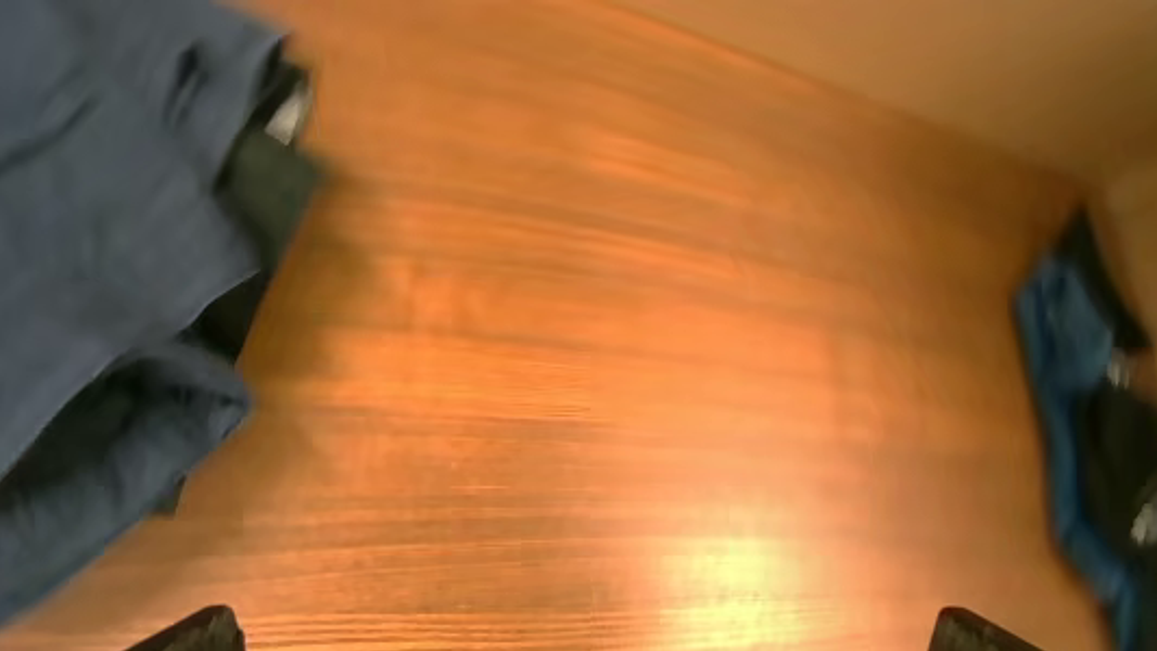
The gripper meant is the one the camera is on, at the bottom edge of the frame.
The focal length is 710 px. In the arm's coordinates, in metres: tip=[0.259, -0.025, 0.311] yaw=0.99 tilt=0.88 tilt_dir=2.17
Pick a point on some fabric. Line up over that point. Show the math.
Fabric: pixel (77, 98)
Where the gripper would land: (325, 635)
Gap right in the picture ≈ -0.135 m
Gap up in the picture ≈ 0.204 m
Picture right, in the arm's axes = (cos(yaw), sin(yaw)) = (cos(0.99), sin(0.99)) = (0.549, 0.836)
Picture up, in the arm's axes = (-sin(yaw), cos(yaw)) = (-0.836, 0.549)
Move = gap right × picture right + gap up × picture up = -0.135 × (0.549, 0.836) + 0.204 × (-0.836, 0.549) = (-0.245, -0.001) m
New position = tip + move = (0.259, -0.025) + (-0.245, -0.001) = (0.014, -0.026) m
Length of the move = √((-0.245)² + (-0.001)²) = 0.245 m
Lined up before the move (within 0.02 m)? 0.245 ≥ 0.02, so no
